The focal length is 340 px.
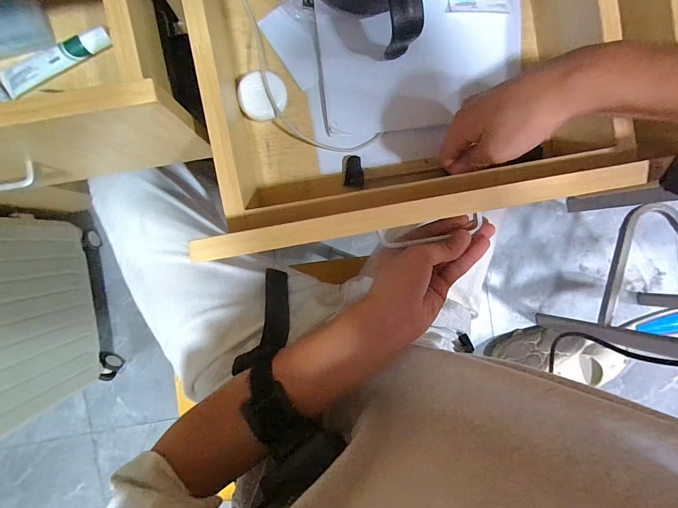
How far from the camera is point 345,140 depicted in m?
0.36

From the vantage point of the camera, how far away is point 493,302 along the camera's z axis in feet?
3.25

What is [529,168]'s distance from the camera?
11.39 inches

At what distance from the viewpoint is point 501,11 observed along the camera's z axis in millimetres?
344

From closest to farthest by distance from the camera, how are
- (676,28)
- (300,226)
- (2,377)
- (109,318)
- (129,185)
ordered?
(300,226)
(676,28)
(129,185)
(2,377)
(109,318)

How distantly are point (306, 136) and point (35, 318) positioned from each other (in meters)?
0.74

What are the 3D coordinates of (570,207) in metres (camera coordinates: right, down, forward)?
(0.670, -0.136, 0.971)

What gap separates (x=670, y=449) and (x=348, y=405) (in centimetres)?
22.2

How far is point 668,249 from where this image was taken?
0.98 m

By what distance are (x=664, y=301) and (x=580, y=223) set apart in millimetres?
290

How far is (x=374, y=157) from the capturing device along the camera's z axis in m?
0.36

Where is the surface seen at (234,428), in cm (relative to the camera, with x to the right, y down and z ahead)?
(-8.9, 14.8, 28.6)

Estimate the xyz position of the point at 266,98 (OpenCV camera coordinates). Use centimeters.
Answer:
(-7.3, -15.5, 33.6)

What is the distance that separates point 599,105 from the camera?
21.9cm

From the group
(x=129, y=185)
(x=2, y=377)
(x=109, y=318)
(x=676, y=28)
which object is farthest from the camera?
(x=109, y=318)

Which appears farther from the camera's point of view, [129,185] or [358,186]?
[129,185]

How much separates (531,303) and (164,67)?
103.9cm

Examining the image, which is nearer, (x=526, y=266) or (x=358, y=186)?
(x=358, y=186)

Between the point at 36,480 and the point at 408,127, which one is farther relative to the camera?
the point at 36,480

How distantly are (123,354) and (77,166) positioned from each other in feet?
2.67

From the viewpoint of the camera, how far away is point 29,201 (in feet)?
2.26

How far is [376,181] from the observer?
362 mm

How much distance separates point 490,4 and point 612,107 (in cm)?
20.6
